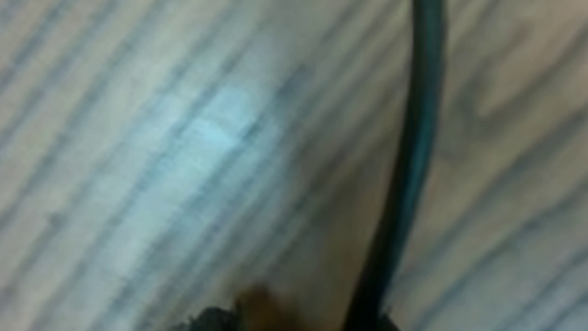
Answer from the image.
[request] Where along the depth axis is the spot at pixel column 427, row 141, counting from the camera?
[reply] ~107 mm
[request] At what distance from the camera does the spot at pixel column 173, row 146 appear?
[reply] ~110 mm
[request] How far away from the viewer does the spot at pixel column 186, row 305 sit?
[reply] ~111 mm
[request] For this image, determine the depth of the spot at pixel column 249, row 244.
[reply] ~110 mm
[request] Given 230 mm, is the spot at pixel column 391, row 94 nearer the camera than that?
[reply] Yes
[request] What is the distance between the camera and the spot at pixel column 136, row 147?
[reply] ~111 mm
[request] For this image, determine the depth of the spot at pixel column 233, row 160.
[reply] ~109 mm
